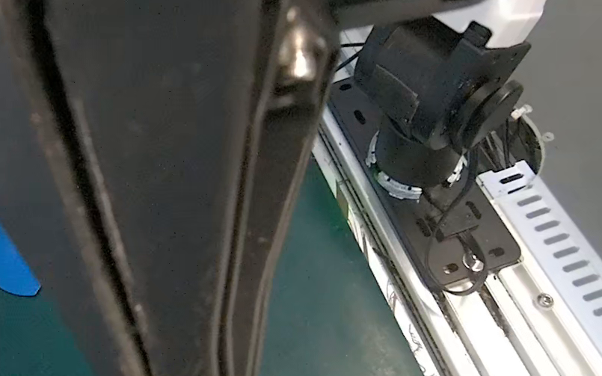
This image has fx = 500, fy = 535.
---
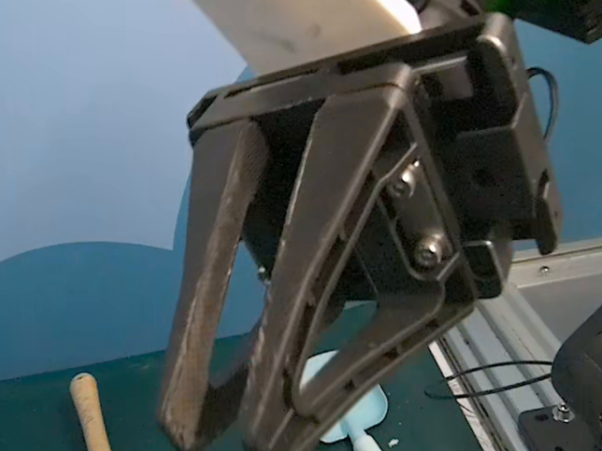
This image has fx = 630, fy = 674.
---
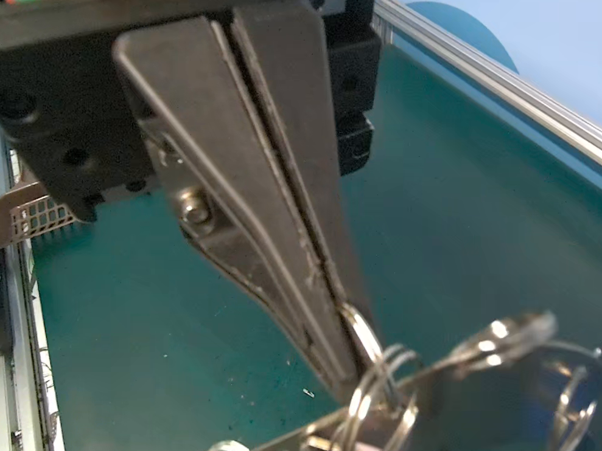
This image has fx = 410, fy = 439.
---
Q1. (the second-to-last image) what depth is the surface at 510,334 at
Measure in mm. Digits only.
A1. 598

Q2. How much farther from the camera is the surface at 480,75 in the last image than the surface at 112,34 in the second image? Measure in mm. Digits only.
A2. 118

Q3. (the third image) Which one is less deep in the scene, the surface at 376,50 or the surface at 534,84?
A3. surface at 376,50

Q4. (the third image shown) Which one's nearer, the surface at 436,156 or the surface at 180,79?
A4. surface at 180,79

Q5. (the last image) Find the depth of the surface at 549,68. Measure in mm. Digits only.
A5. 587

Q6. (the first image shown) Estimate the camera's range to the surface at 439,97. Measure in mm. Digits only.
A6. 329

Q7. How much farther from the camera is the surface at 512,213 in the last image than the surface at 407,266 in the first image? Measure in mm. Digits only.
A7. 132

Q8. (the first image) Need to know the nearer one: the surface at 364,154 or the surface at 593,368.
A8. surface at 593,368

